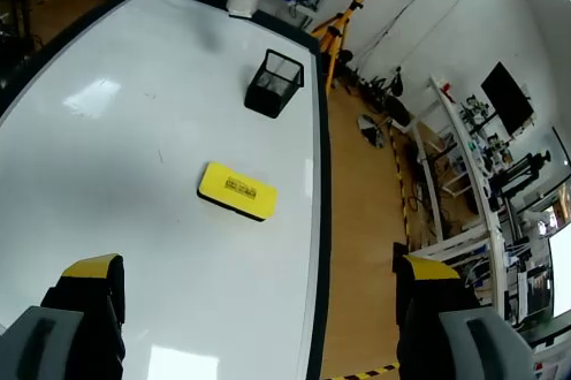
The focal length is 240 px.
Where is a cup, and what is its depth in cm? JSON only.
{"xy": [274, 84], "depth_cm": 41.0}
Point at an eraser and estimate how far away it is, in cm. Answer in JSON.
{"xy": [236, 191], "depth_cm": 33.2}
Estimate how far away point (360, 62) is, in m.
2.464
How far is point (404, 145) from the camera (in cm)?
232.5
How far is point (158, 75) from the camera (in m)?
0.414
